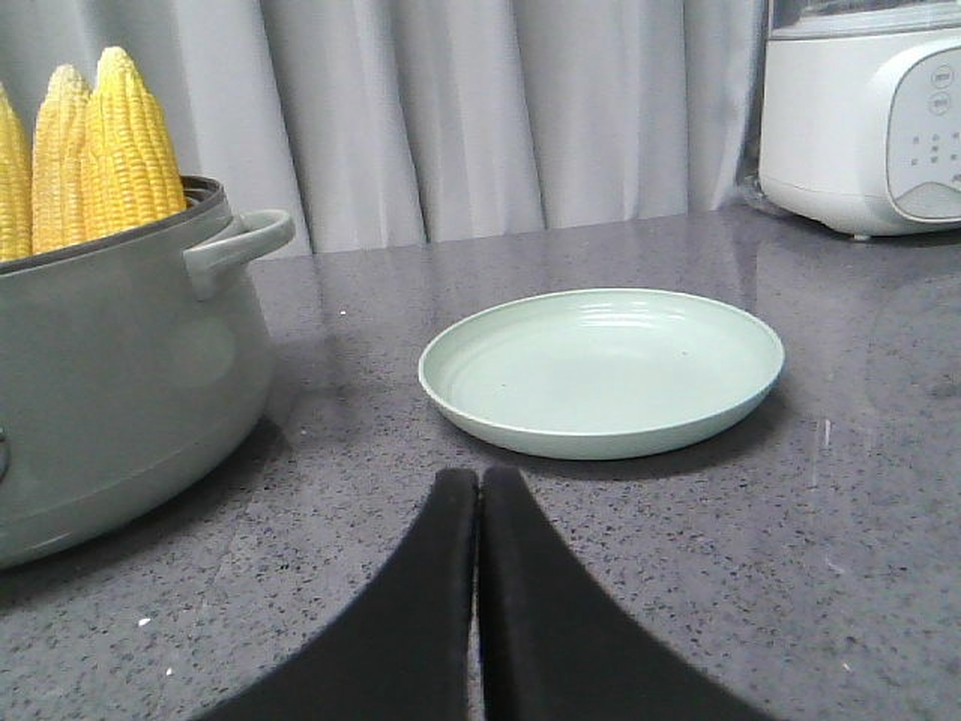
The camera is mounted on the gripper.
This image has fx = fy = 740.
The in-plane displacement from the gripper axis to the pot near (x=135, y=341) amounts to 0.14 m left and 0.04 m down.
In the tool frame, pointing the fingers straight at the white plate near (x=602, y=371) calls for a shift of 0.08 m right and 0.11 m down.
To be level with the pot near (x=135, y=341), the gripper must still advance 0.19 m.
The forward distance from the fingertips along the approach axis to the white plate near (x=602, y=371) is 0.30 m.
